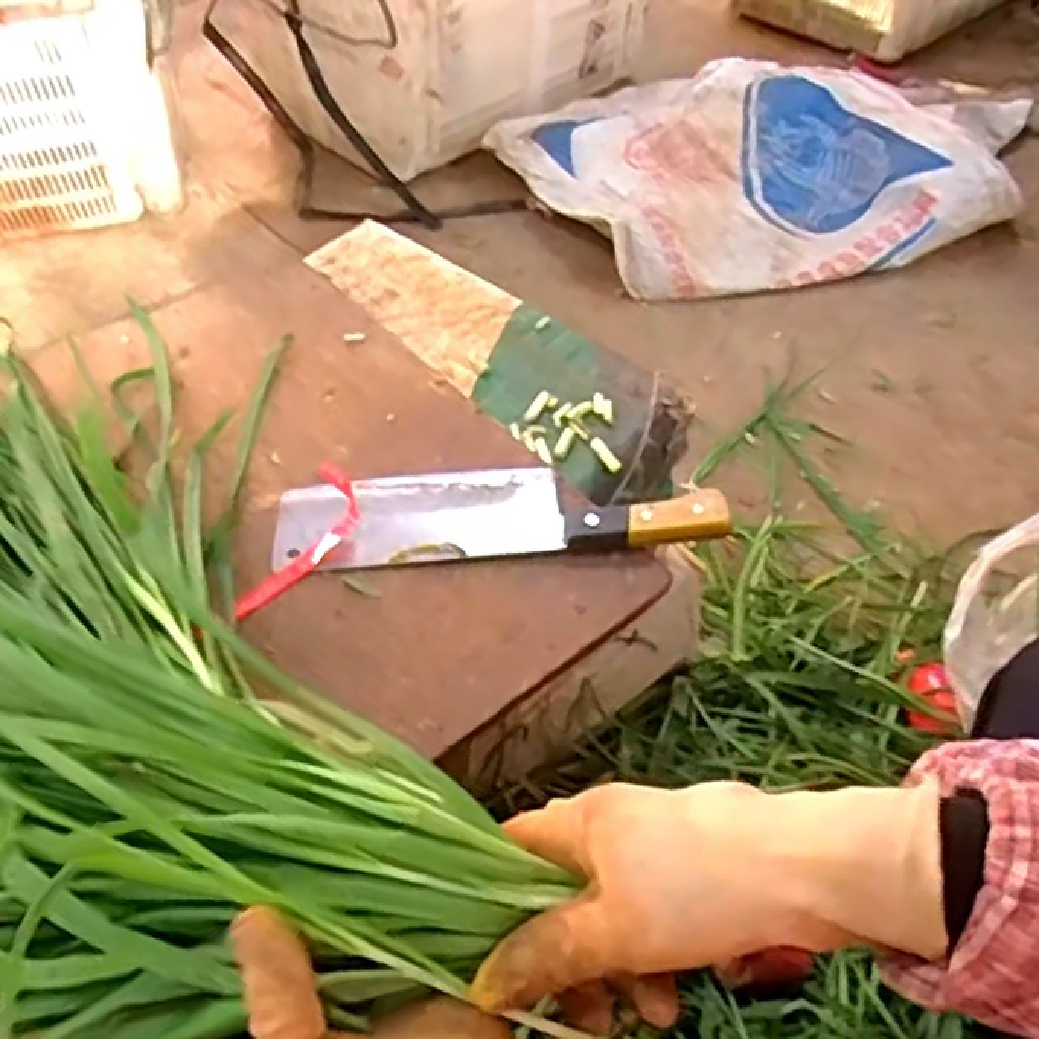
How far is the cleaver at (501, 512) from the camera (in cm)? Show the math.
Edge pixels: (274, 531), (723, 495)
True size ≈ 27.6 cm
Apparent size = √((723 − 274)² + (531 − 495)²) = 450 px
Focal length ≈ 990 px
Depth = focal length × true size ÷ apparent size = 990 × 27.6 ÷ 450 = 60.7 cm
